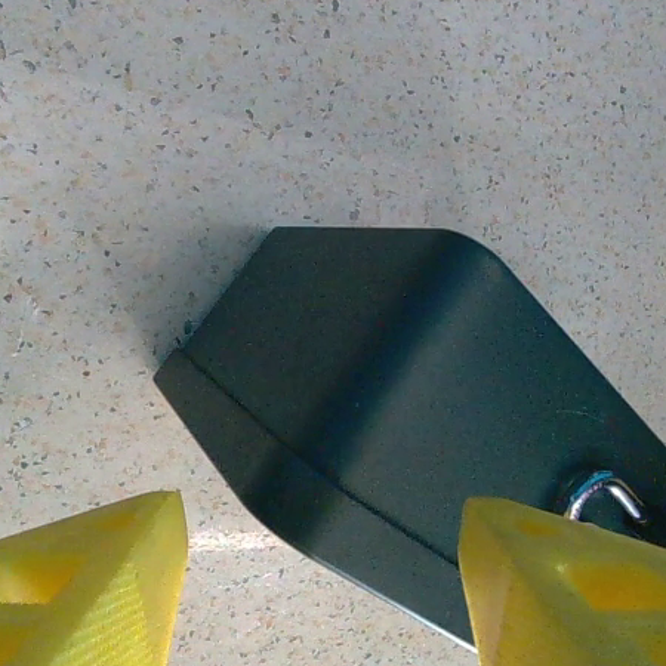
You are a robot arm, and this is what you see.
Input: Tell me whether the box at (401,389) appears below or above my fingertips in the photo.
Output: In the photo, the box at (401,389) is above the fingertips.
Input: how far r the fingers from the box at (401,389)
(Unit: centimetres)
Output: Measured at the fingertips, my distance to the box at (401,389) is 4.1 centimetres.
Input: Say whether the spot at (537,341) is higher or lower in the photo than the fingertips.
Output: The spot at (537,341) is higher in the photo.
